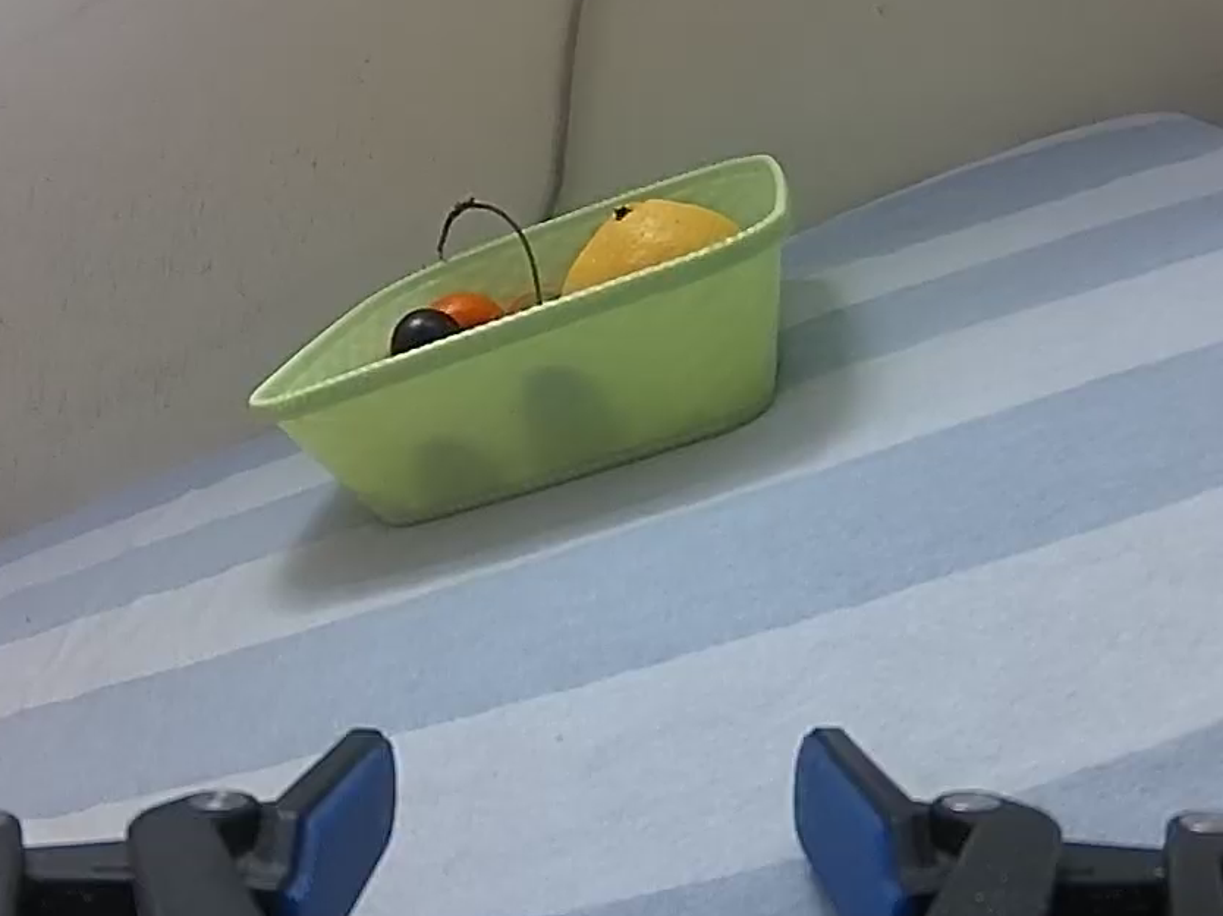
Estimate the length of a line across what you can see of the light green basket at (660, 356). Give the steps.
Real span ~ 14.5 cm
Edge pixels: (292, 436), (779, 278)
Apparent span = sqrt((779 - 292)**2 + (436 - 278)**2) = 512 px
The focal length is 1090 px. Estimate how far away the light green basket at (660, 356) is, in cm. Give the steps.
Depth = focal length * real span / apparent span = 1090 * 14.5 / 512 = 30.9 cm
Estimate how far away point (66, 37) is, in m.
0.446
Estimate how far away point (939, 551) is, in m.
0.211
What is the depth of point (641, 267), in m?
0.298
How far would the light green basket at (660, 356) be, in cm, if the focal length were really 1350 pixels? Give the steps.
Depth = focal length * real span / apparent span = 1350 * 14.5 / 512 = 38.2 cm
